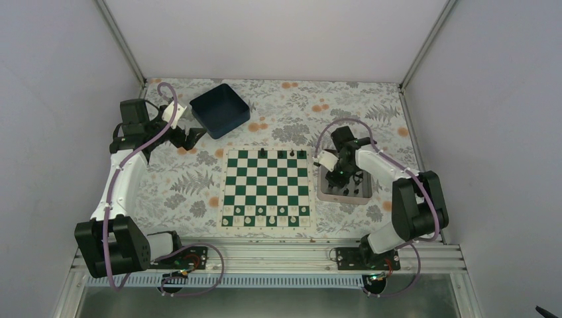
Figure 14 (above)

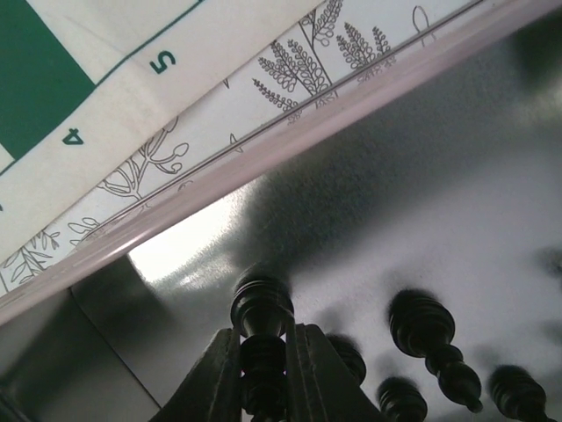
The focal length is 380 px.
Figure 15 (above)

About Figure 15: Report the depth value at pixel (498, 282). Looks like 0.126m.
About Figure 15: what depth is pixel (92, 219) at Maybe 0.119m.
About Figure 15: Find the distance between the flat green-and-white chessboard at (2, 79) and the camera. It's roughly 0.104m from the lens.
